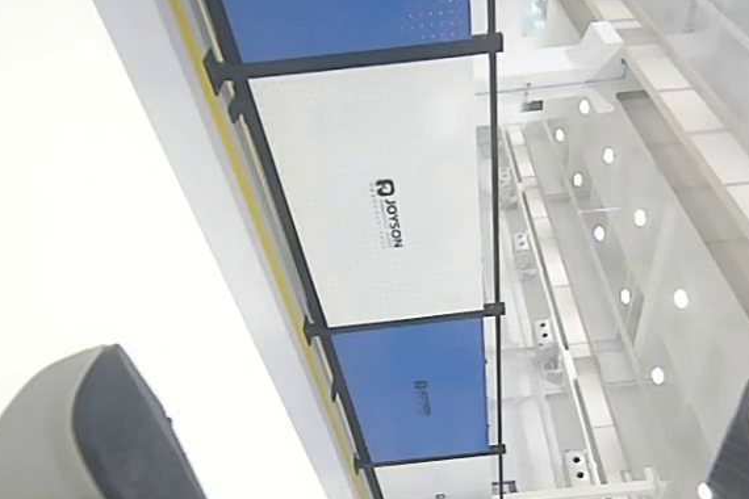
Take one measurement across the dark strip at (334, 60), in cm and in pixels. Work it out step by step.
Actual size ≈ 82.7 cm
Edges: (222, 74), (503, 41)
Apparent size = sqrt((503 - 222)^2 + (74 - 41)^2) = 283 px
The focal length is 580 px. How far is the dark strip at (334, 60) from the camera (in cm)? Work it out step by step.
Depth = focal length * actual size / apparent size = 580 * 82.7 / 283 = 169.5 cm
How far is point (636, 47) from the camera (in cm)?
539.7
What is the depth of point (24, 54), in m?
0.291
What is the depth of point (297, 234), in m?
2.016
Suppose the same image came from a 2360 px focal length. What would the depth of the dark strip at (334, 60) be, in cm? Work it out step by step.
Depth = focal length * actual size / apparent size = 2360 * 82.7 / 283 = 689.7 cm
